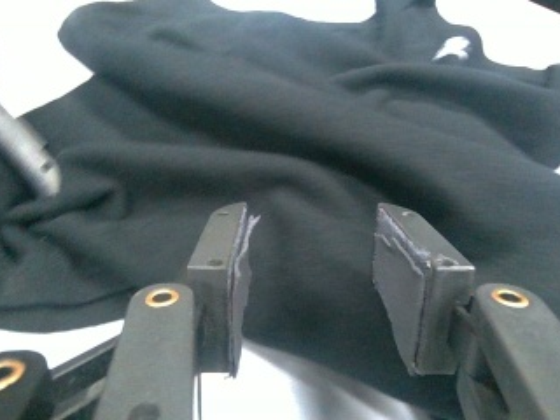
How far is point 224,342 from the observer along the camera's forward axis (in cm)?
7.4

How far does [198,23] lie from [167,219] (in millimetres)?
163

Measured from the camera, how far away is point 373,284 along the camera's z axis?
0.122 m

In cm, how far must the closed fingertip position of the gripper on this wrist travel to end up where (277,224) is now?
4.7

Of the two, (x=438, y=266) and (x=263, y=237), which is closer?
(x=438, y=266)

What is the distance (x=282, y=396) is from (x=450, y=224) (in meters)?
0.095

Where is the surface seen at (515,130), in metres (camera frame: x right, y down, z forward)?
(0.132, -0.044, 0.211)

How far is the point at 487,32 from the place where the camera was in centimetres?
33.6

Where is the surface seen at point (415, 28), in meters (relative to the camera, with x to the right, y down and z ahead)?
(0.108, -0.144, 0.301)

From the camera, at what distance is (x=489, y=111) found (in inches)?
8.41

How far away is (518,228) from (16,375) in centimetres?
16.3

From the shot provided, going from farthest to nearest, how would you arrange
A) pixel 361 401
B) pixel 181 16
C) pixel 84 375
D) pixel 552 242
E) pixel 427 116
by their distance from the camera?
pixel 181 16
pixel 427 116
pixel 552 242
pixel 361 401
pixel 84 375

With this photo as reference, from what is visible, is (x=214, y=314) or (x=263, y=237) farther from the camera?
(x=263, y=237)

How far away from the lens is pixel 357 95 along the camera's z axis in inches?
8.82

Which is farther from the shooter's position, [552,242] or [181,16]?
[181,16]

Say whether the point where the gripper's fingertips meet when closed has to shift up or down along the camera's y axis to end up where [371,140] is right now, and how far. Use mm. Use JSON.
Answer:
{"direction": "up", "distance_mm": 40}

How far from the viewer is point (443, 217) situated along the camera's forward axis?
0.160 meters

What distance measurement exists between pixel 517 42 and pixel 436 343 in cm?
35.5

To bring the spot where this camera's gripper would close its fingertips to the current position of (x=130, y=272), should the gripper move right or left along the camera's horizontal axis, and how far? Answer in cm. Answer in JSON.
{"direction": "left", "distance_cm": 6.0}

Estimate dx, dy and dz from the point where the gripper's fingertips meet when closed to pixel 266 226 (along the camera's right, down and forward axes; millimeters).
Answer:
(-14, -2, 47)

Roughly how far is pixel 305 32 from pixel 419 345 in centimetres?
23.4

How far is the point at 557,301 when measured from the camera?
12.3 cm

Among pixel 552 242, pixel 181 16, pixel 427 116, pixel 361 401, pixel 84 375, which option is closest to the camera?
pixel 84 375

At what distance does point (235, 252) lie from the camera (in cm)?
7.8

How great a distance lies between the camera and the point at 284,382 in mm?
131

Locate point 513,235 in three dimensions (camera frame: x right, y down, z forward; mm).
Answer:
(91, 10, 147)

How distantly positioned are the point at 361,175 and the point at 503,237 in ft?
0.203
